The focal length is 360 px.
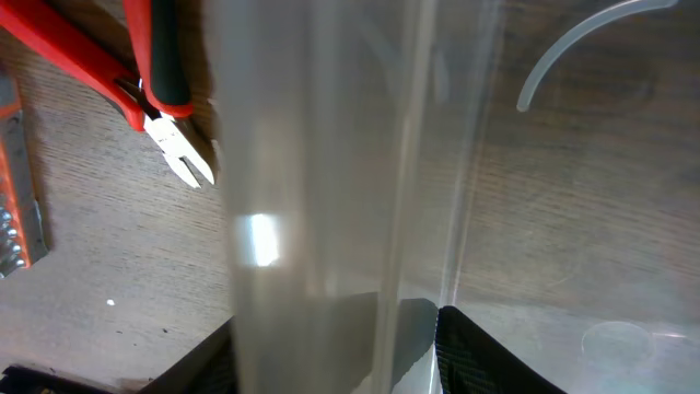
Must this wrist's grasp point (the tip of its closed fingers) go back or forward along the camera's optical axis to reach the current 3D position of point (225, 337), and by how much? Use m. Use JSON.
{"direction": "back", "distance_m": 0.022}

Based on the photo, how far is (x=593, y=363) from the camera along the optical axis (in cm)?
16.4

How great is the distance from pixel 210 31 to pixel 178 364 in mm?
93

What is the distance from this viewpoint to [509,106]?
0.104 m

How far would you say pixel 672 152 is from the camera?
102 mm

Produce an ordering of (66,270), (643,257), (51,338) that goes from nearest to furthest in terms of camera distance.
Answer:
(643,257), (66,270), (51,338)

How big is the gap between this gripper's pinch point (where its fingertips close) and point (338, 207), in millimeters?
53

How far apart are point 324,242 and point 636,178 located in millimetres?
110

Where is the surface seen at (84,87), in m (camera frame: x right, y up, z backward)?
(-0.097, 0.040, -0.128)

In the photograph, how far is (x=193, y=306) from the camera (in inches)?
7.95

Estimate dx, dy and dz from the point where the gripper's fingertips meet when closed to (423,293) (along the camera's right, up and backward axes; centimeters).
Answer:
(3.3, -0.9, -6.2)

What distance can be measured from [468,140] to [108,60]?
120 millimetres

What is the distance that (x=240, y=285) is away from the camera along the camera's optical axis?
0.179 meters

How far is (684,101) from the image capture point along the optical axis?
94 millimetres

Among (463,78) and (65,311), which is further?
(65,311)

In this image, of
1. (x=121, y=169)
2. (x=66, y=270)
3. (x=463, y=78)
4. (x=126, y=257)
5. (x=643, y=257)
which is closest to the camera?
(x=463, y=78)

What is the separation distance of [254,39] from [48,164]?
0.120 metres

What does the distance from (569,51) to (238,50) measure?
9.5 centimetres

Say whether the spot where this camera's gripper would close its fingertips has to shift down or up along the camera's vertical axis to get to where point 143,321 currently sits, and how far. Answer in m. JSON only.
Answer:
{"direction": "down", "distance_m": 0.045}

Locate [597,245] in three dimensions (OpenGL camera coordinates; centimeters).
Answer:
(8.8, -1.7, -12.6)

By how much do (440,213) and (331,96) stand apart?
0.057 m

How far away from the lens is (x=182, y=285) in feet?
0.628

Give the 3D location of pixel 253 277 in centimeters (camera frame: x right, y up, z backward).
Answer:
(-4.7, -3.8, -17.1)

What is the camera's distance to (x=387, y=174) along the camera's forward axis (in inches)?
4.98

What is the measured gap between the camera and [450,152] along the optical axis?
11.7 cm

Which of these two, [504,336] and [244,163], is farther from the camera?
[504,336]
